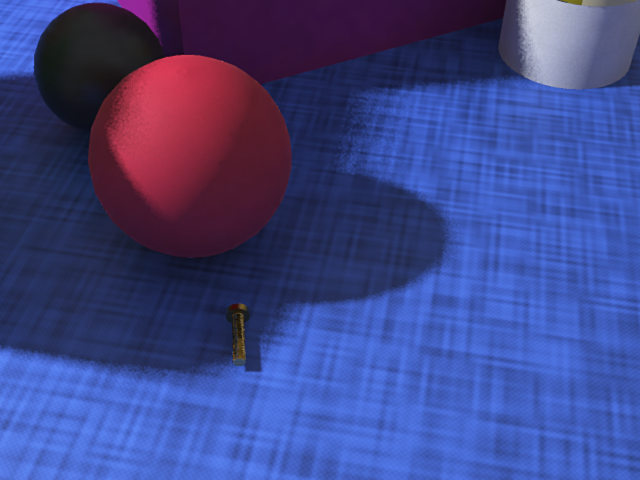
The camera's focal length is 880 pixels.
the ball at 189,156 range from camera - 0.259 m
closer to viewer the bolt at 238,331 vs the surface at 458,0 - the bolt at 238,331
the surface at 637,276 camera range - 0.301 m
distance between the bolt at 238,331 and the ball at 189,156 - 0.057 m
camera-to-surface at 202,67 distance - 0.272 m
